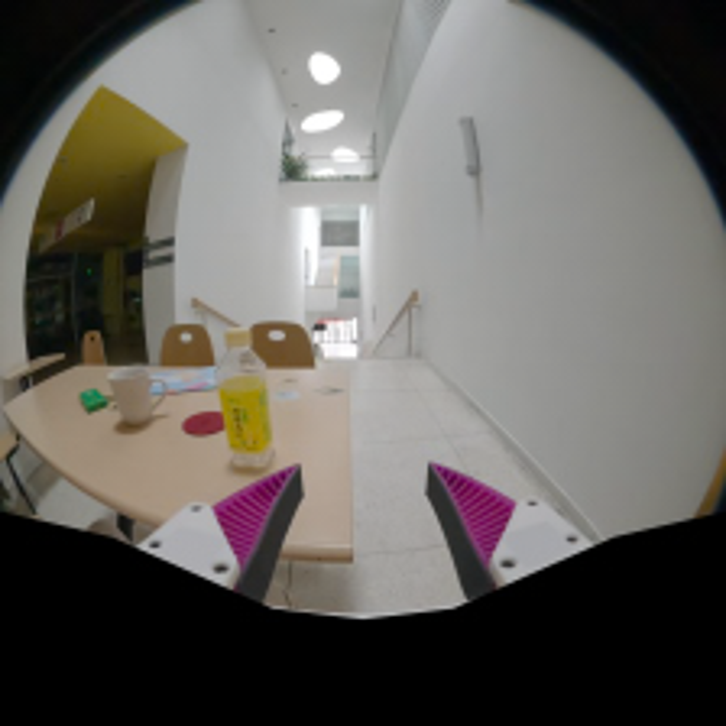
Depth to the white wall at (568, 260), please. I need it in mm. 1106 millimeters
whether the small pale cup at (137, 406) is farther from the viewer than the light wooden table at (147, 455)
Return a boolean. true
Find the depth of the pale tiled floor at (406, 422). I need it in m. 2.221 meters
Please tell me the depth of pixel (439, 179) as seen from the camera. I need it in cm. 263.8 centimeters
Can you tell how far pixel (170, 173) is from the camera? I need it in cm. 267.5 centimeters
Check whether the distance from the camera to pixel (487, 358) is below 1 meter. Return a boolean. false
